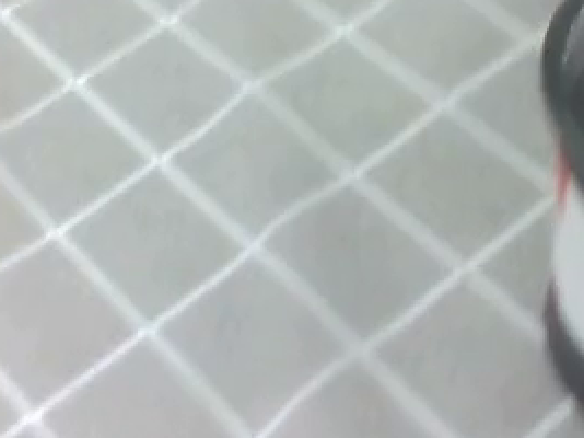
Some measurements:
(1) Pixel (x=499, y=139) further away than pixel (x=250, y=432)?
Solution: Yes
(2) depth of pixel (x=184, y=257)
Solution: 320 millimetres
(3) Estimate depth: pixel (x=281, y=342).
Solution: 302 millimetres
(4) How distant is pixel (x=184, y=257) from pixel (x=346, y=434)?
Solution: 63 millimetres
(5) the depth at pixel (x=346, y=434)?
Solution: 286 millimetres
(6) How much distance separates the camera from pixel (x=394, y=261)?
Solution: 312 millimetres
